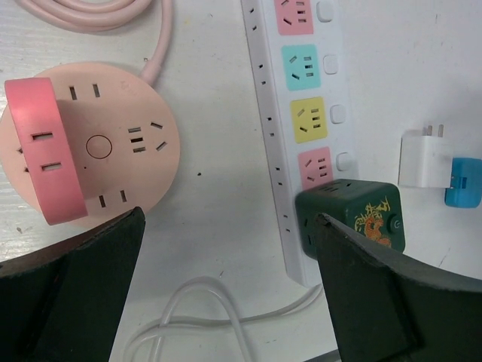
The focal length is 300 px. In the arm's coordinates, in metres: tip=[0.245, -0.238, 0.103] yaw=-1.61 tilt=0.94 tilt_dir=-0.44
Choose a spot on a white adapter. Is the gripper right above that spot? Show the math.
White adapter: pixel (427, 154)
Spot straight below the gripper: (178, 200)
Gap right in the picture: about 0.259 m
Gap up in the picture: about 0.043 m
Picture right, in the arm's axes = (cos(yaw), sin(yaw)) = (cos(-1.61), sin(-1.61)) = (-0.039, -0.999)
Picture up, in the arm's axes = (-sin(yaw), cos(yaw)) = (0.999, -0.039)
Move = gap right * picture right + gap up * picture up = 0.259 * (-0.039, -0.999) + 0.043 * (0.999, -0.039) = (0.033, -0.260) m
Target = tip + move = (0.245, -0.238) + (0.033, -0.260) = (0.278, -0.498) m
Distance to move = sqrt(0.033^2 + (-0.260)^2) = 0.262 m
Lined up (within 0.02 m)? 0.262 >= 0.02, so no
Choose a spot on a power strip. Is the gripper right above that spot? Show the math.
Power strip: pixel (295, 39)
Spot straight below the gripper: (178, 200)
Gap right in the picture: about 0.082 m
Gap up in the picture: about 0.126 m
Picture right, in the arm's axes = (cos(yaw), sin(yaw)) = (cos(-1.61), sin(-1.61)) = (-0.039, -0.999)
Picture up, in the arm's axes = (-sin(yaw), cos(yaw)) = (0.999, -0.039)
Move = gap right * picture right + gap up * picture up = 0.082 * (-0.039, -0.999) + 0.126 * (0.999, -0.039) = (0.123, -0.087) m
Target = tip + move = (0.245, -0.238) + (0.123, -0.087) = (0.368, -0.325) m
Distance to move = sqrt(0.123^2 + (-0.087)^2) = 0.151 m
Lined up (within 0.02 m)? 0.151 >= 0.02, so no
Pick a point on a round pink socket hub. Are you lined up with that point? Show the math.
Round pink socket hub: pixel (121, 133)
Spot straight below the gripper: (178, 200)
Gap right in the picture: about -0.045 m
Gap up in the picture: about 0.046 m
Picture right, in the arm's axes = (cos(yaw), sin(yaw)) = (cos(-1.61), sin(-1.61)) = (-0.039, -0.999)
Picture up, in the arm's axes = (-sin(yaw), cos(yaw)) = (0.999, -0.039)
Move = gap right * picture right + gap up * picture up = -0.045 * (-0.039, -0.999) + 0.046 * (0.999, -0.039) = (0.048, 0.043) m
Target = tip + move = (0.245, -0.238) + (0.048, 0.043) = (0.293, -0.195) m
Distance to move = sqrt(0.048^2 + 0.043^2) = 0.064 m
Lined up (within 0.02 m)? 0.064 >= 0.02, so no
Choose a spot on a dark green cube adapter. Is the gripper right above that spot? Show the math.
Dark green cube adapter: pixel (367, 207)
Spot straight below the gripper: (178, 200)
Gap right in the picture: about 0.102 m
Gap up in the picture: about 0.000 m
Picture right, in the arm's axes = (cos(yaw), sin(yaw)) = (cos(-1.61), sin(-1.61)) = (-0.039, -0.999)
Picture up, in the arm's axes = (-sin(yaw), cos(yaw)) = (0.999, -0.039)
Move = gap right * picture right + gap up * picture up = 0.102 * (-0.039, -0.999) + 0.000 * (0.999, -0.039) = (-0.004, -0.102) m
Target = tip + move = (0.245, -0.238) + (-0.004, -0.102) = (0.241, -0.340) m
Distance to move = sqrt((-0.004)^2 + (-0.102)^2) = 0.102 m
Lined up (within 0.02 m)? 0.102 >= 0.02, so no
